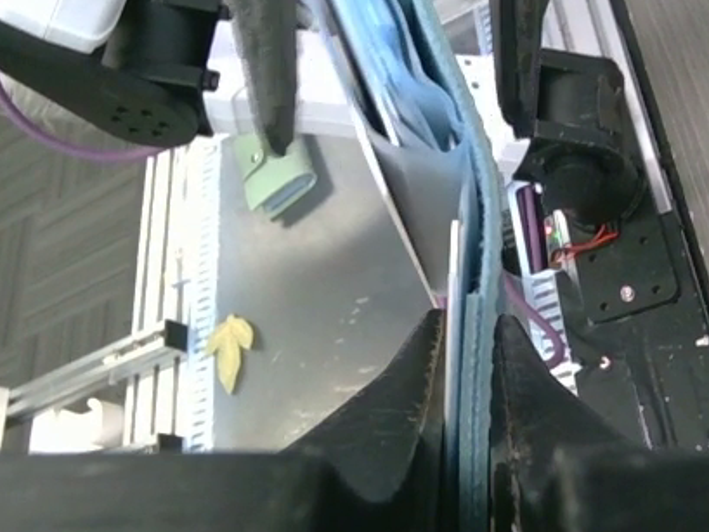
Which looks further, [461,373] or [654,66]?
[654,66]

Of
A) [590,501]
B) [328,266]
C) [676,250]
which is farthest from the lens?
[328,266]

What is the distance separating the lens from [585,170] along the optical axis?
1.469ft

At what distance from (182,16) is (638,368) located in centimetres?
36.8

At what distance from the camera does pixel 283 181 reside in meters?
0.77

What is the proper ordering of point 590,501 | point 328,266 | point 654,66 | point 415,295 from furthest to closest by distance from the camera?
point 328,266, point 415,295, point 654,66, point 590,501

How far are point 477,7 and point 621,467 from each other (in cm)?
73.8

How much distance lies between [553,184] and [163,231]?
548 millimetres

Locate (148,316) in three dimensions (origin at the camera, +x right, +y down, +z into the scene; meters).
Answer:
(-0.216, 0.053, 0.858)

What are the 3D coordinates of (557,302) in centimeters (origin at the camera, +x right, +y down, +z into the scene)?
(15.5, 2.8, 55.5)

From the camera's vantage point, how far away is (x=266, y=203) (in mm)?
776

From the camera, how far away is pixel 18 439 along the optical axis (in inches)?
36.37

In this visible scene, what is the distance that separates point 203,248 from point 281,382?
0.20 meters

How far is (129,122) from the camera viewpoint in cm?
45.2

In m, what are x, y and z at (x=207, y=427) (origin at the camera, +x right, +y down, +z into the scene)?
(-0.134, 0.151, 0.747)

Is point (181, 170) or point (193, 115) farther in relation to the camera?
point (181, 170)

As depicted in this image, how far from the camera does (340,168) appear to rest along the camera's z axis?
0.76 meters

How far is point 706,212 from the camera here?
1.662ft

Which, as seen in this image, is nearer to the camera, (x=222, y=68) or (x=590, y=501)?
(x=590, y=501)

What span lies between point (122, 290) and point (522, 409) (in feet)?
7.66

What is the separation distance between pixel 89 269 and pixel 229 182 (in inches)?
68.60

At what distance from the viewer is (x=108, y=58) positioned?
43.1 centimetres

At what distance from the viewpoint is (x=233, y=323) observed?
2.515 feet
